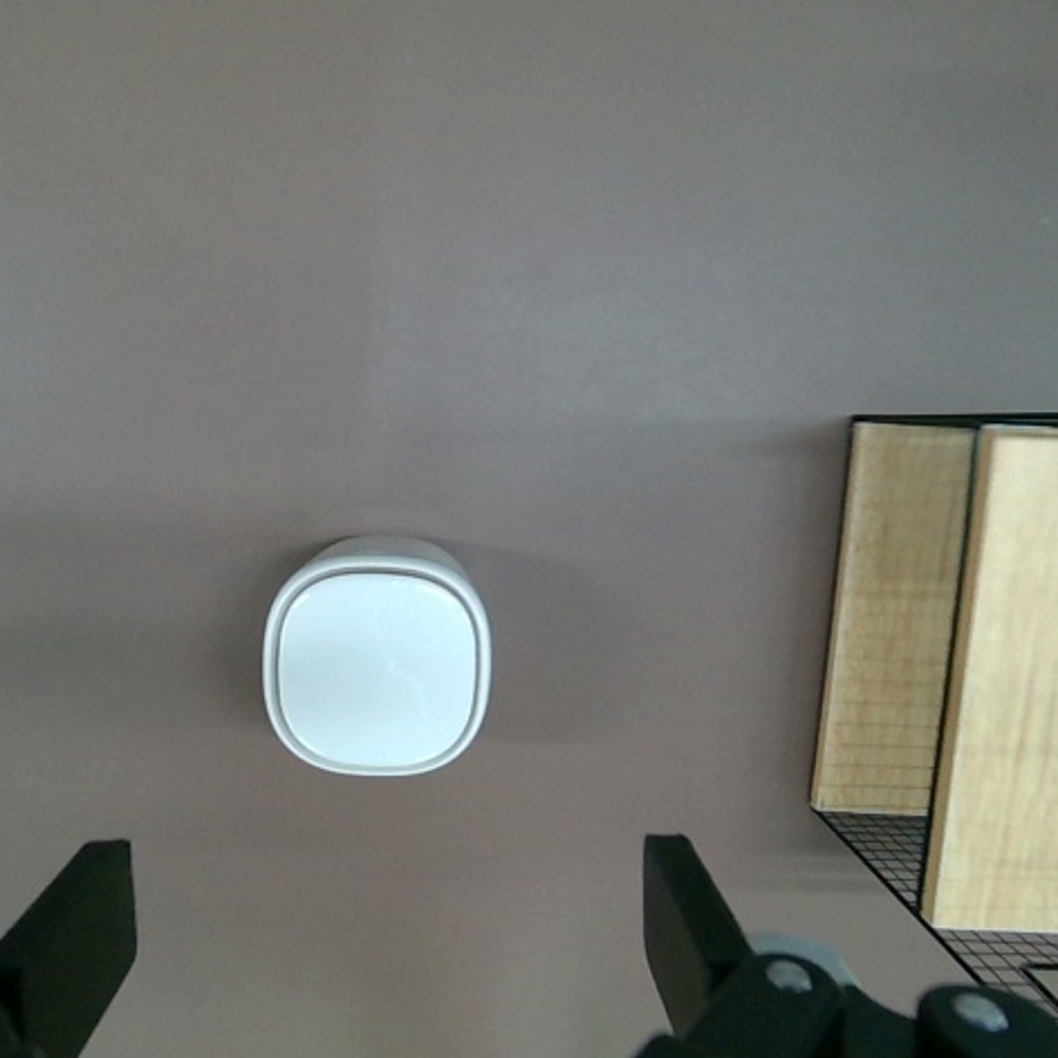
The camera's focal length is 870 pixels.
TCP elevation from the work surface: 0.473 metres
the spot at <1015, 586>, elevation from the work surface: 0.169 metres
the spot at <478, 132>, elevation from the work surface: 0.000 metres
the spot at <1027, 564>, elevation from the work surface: 0.169 metres
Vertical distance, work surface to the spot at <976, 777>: 0.168 metres
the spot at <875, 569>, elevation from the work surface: 0.021 metres
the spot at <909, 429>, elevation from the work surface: 0.020 metres
